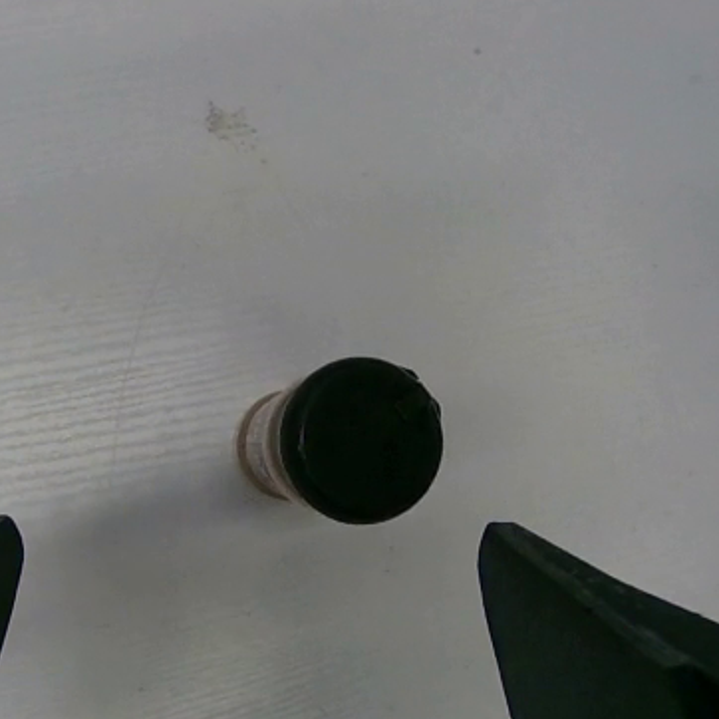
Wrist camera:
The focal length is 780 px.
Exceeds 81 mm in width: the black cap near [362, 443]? No
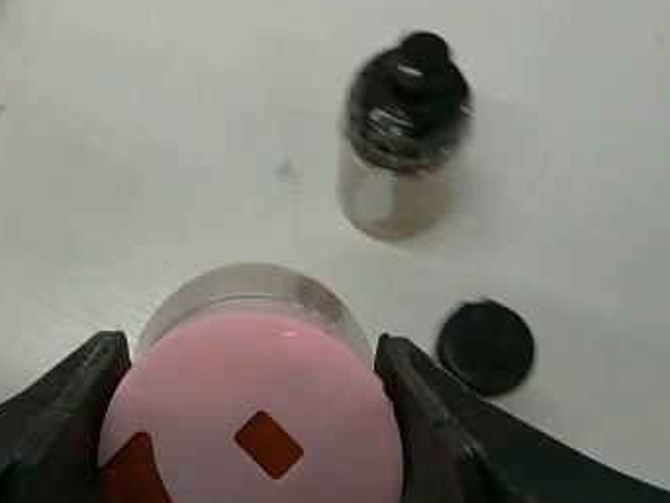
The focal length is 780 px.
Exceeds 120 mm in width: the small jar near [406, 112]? No
